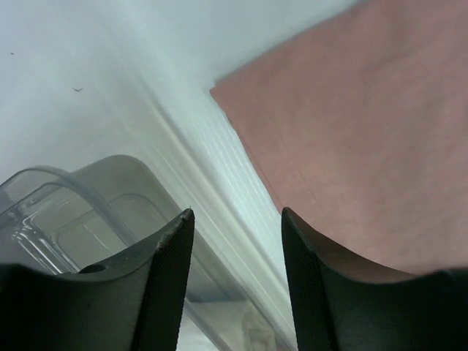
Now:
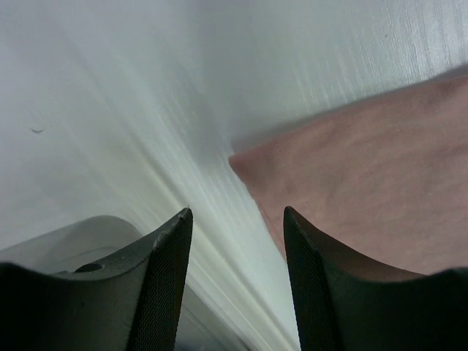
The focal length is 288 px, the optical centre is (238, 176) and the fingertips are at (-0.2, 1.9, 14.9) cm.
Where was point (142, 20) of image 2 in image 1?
out of view
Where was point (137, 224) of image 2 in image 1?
[148, 165]
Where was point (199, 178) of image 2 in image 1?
[192, 114]
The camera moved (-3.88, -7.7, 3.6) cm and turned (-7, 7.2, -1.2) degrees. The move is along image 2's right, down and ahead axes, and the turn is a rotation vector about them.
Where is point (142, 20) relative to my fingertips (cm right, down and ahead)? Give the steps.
In image 1: out of view, so can't triangulate
Estimated depth ≈ 13.2 cm
Right of the camera ≈ -4.5 cm
Down from the camera ≈ -7.3 cm
Offset = (right, down, depth) − fingertips = (-4.5, -7.3, 13.2) − (-0.2, 1.9, 14.9) = (-4.3, -9.2, -1.7) cm
Would the fingertips close on that exact spot? no
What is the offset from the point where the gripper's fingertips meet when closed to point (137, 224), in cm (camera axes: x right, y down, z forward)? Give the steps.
In image 1: (148, 165)
Lens distortion: small
Without the rotation = (148, 165) rotated by (7, -7.2, 1.2) degrees = (106, 126)
Disparity in y = 126 − 224 = -98 px
Pixels from centre = 126 − 176 = -50 px
Depth = (focal length × move down − pixels from centre × move ahead) ÷ disparity = (288 × (-7.7) − (-50) × 3.6) ÷ (-98) = (-2217.6 − (-180)) ÷ (-98) = -2037.6 ÷ (-98) = 20.8 cm
Right of the camera = (x − centre x) × depth ÷ focal length = (137 − 238) × 20.8 ÷ 288 = -7.3 cm
Down from the camera = (y − centre y) × depth ÷ focal length = (224 − 176) × 20.8 ÷ 288 = 3.5 cm
Offset = (right, down, depth) − fingertips = (-7.3, 3.5, 20.8) − (-0.2, 1.9, 14.9) = (-7.1, 1.6, 5.9) cm
Would the fingertips close on that exact spot? no
